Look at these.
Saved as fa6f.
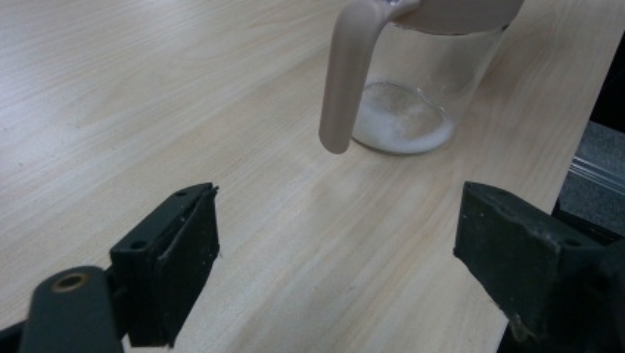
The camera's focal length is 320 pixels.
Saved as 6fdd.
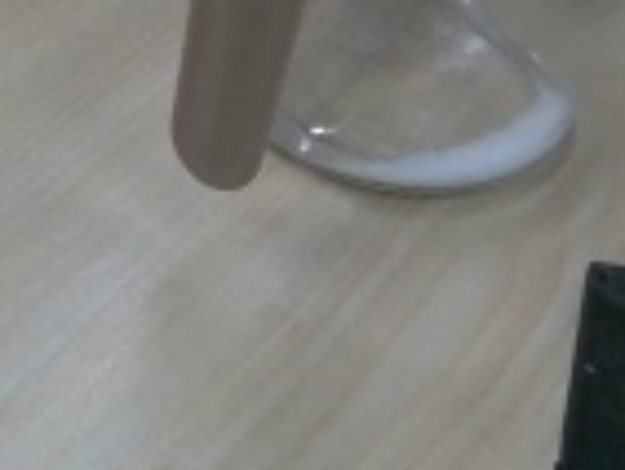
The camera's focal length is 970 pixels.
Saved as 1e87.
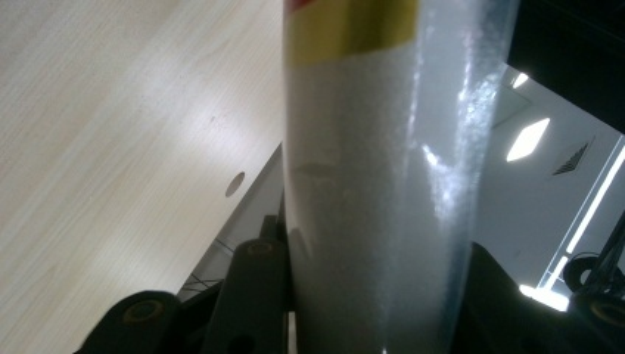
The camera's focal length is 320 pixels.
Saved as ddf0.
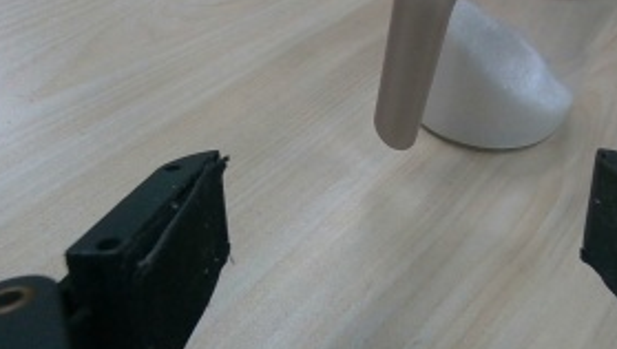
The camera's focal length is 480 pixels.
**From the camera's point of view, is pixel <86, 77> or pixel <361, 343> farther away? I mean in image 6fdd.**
pixel <86, 77>

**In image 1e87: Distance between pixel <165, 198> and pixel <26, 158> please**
14.2cm

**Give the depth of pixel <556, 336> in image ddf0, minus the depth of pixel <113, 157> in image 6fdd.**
-4.6cm

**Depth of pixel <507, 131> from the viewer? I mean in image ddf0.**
18.9cm

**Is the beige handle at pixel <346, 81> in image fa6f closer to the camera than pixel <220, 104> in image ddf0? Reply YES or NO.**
YES

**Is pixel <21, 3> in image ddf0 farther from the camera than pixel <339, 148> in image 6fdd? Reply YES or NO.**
YES

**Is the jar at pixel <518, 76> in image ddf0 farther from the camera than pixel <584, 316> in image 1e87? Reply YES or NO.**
YES

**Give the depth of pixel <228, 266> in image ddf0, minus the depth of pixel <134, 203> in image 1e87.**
-10.5cm

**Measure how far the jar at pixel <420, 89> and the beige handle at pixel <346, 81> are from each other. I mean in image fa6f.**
5.1cm

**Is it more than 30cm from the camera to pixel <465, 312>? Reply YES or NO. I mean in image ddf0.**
NO

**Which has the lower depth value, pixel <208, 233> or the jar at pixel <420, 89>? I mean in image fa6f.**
pixel <208, 233>

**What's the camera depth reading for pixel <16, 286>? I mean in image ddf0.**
7.3cm

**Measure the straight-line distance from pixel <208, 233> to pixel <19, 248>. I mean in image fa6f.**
11.7cm

